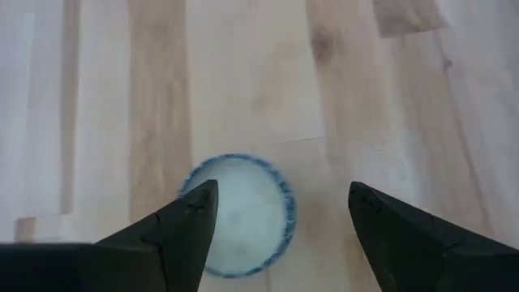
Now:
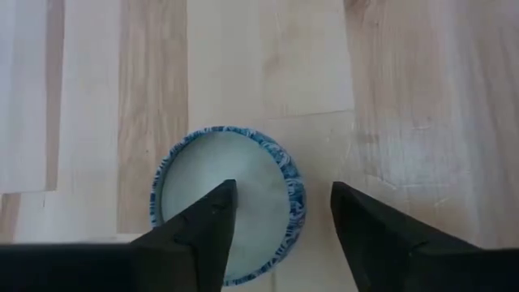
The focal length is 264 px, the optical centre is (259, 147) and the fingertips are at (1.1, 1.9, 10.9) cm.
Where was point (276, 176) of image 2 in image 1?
[274, 191]
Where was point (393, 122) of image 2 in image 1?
[354, 146]
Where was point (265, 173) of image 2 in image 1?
[266, 189]
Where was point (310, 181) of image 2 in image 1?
[299, 194]
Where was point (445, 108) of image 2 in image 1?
[391, 135]
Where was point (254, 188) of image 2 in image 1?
[256, 202]
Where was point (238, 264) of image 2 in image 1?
[242, 259]
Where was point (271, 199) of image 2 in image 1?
[269, 210]
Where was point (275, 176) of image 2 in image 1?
[273, 191]
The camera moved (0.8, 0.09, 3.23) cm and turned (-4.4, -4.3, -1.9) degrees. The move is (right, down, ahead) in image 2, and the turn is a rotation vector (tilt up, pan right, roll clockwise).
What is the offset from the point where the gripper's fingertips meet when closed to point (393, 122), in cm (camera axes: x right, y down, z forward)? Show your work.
In image 1: (354, 146)
Lens distortion: small
Without the rotation = (354, 146) rotated by (4.4, 4.3, 1.9) degrees = (378, 129)
Disparity in x = 378 - 393 = -15 px
Pixels from centre = 378 - 259 = 119 px
Depth = (focal length × move right - pixels from centre × move ahead) / disparity = (264 × 0.8 - 119 × 3.23) / (-15) = (211.2 - 384.37) / (-15) = -173.17 / (-15) = 11.5 cm
Right of the camera = (x - centre x) × depth / focal length = (393 - 259) × 11.5 / 264 = 5.8 cm
Down from the camera = (y - centre y) × depth / focal length = (122 - 147) × 11.5 / 264 = -1.1 cm
From the fingertips = (right, down, depth) - fingertips = (5.8, -1.1, 11.5) - (1.1, 1.9, 10.9) = (4.7, -3.0, 0.6) cm
Is that point where the fingertips would close? no
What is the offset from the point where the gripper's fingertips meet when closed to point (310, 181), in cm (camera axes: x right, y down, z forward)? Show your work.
In image 1: (299, 194)
Lens distortion: small
Without the rotation = (299, 194) rotated by (4.4, 4.3, 1.9) degrees = (318, 175)
Disparity in x = 318 - 310 = 8 px, too small to triangulate
Estimated depth ≈ 12.6 cm
Right of the camera = (x - centre x) × depth / focal length = (310 - 259) × 12.6 / 264 = 2.4 cm
Down from the camera = (y - centre y) × depth / focal length = (181 - 147) × 12.6 / 264 = 1.6 cm
From the fingertips = (right, down, depth) - fingertips = (2.4, 1.6, 12.6) - (1.1, 1.9, 10.9) = (1.3, -0.3, 1.7) cm
Is that point where the fingertips would close? no
